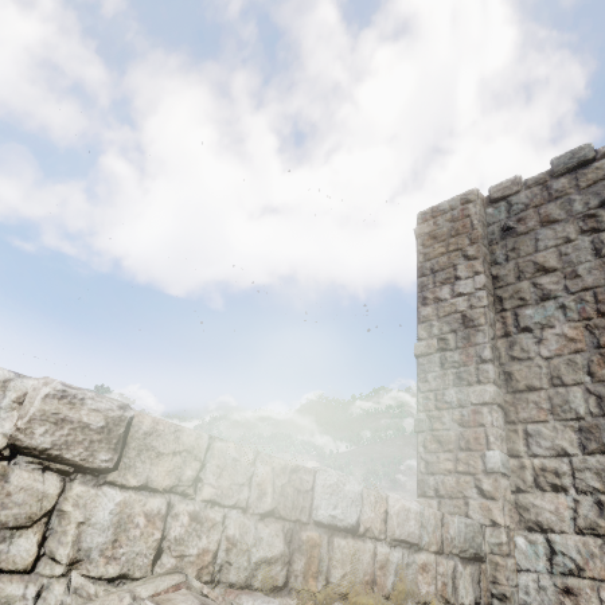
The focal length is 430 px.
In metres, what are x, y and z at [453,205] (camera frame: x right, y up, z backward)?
(3.02, 1.93, -8.65)

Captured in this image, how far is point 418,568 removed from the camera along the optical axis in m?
4.43

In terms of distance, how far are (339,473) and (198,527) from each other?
1.46 meters

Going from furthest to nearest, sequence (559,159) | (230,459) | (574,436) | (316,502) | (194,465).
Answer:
(559,159) > (574,436) > (316,502) > (230,459) > (194,465)

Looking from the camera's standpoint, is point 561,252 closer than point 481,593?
No

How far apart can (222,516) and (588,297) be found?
20.1 ft

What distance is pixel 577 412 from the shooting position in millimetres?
5880

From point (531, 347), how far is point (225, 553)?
5684 millimetres

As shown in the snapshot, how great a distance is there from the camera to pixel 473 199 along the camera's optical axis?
8356 millimetres

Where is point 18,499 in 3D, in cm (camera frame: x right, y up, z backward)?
(-145, -101, -216)

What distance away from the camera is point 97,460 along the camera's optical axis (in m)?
2.44

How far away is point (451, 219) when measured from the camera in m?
8.53

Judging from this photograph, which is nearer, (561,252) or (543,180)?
(561,252)

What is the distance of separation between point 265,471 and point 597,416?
484cm

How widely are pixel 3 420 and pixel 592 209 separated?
26.6 ft

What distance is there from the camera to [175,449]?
284 cm

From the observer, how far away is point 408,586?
4190mm

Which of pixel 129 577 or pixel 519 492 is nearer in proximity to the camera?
pixel 129 577

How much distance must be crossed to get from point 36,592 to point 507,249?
7913mm

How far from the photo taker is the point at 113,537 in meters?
2.43

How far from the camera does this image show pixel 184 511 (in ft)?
9.09

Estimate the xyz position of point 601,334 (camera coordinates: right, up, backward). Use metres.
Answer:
(4.23, -0.46, -6.09)

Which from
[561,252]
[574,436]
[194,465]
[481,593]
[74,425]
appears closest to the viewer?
[74,425]
